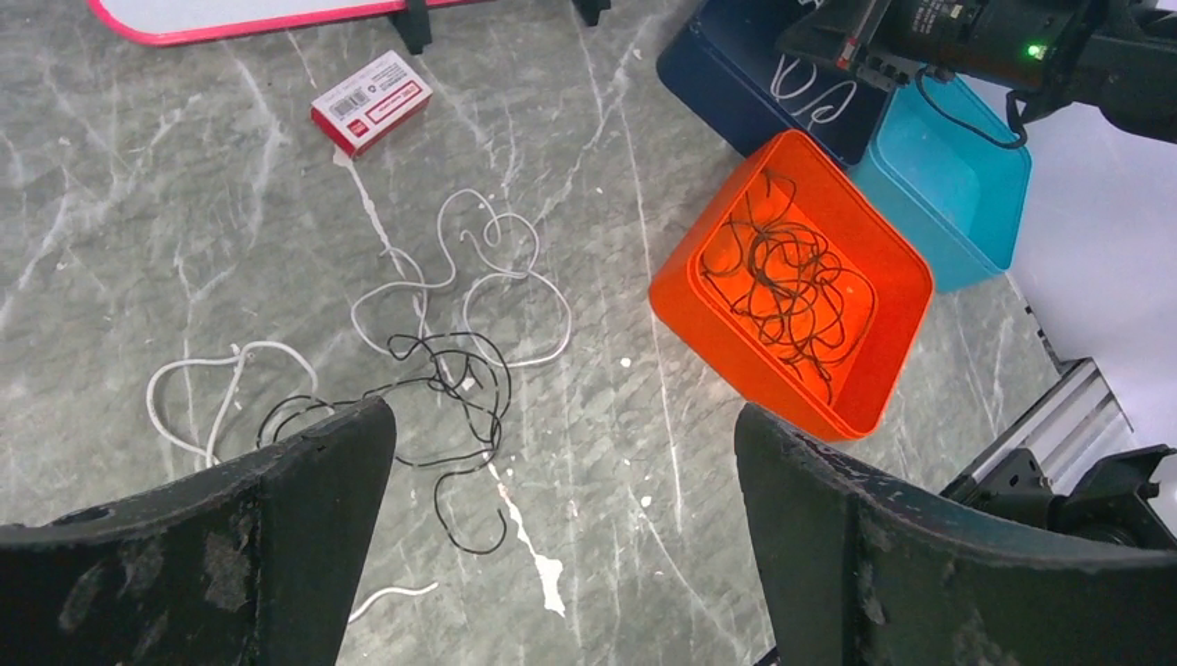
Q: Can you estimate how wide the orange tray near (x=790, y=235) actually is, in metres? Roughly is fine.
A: 0.19 m
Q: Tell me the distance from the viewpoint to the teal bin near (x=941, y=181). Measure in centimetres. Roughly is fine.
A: 63 cm
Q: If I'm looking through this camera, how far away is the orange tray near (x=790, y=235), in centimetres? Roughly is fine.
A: 51 cm
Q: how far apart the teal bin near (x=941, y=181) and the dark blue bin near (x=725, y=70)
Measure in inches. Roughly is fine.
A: 13 in
